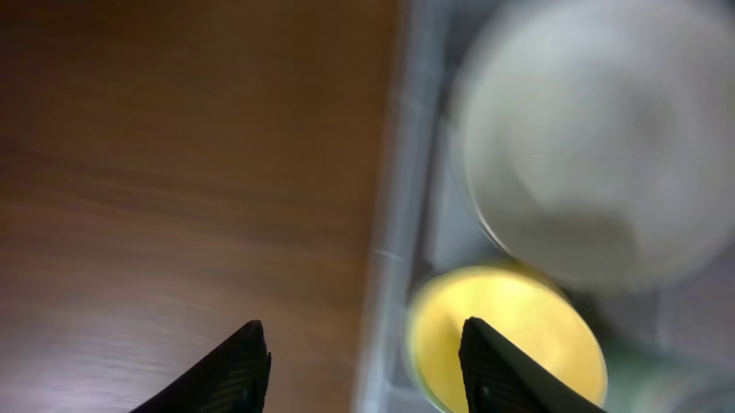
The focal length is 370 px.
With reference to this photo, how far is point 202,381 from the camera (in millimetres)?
63

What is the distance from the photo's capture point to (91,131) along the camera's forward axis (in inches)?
13.34

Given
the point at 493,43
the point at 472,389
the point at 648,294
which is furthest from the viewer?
the point at 648,294

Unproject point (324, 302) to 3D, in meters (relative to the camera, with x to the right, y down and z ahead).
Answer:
(-0.040, 0.085, 0.334)

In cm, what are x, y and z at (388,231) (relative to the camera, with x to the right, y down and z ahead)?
(1.8, 2.1, 33.2)

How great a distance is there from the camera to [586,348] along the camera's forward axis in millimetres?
244

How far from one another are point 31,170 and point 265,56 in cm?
24.1

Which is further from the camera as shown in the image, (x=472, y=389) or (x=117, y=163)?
(x=117, y=163)

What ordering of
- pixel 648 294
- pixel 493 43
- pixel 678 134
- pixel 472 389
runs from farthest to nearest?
pixel 648 294, pixel 678 134, pixel 493 43, pixel 472 389

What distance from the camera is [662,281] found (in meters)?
0.326

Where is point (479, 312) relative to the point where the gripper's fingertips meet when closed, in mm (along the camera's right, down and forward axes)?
(82, 43, 176)

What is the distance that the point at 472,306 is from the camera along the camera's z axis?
26.8 cm

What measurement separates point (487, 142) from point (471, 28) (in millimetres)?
118

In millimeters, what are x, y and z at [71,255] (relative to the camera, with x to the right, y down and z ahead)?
(-273, 44, 339)

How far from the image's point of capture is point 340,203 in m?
0.333

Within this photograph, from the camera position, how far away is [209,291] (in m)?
0.336

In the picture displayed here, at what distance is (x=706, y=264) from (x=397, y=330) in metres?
0.278

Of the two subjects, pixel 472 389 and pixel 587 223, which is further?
pixel 587 223

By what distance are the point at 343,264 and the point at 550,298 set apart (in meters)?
0.167

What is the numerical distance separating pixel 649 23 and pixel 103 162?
1.478 ft

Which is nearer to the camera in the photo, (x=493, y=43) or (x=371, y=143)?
(x=493, y=43)

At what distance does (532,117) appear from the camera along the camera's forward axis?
0.983ft

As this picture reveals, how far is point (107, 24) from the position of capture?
33.8 centimetres

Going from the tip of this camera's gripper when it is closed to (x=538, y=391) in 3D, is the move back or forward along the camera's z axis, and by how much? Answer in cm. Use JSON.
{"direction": "back", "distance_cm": 3.6}

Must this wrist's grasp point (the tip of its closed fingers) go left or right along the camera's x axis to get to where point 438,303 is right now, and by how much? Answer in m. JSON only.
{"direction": "right", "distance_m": 0.049}

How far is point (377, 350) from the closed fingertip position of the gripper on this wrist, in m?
0.255

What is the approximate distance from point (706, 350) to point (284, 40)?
18.30 inches
